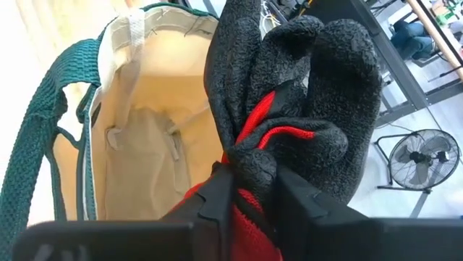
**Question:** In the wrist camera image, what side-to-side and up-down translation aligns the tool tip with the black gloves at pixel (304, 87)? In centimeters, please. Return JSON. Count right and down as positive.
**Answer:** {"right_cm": 2.3, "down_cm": -3.7}

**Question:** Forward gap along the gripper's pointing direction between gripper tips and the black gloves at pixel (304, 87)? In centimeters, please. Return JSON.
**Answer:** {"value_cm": 1.1}

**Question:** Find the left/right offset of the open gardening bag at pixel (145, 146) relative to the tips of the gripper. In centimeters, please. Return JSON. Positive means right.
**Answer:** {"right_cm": -9.6}

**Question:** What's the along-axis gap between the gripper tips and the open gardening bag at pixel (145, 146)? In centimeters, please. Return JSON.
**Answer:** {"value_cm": 12.1}

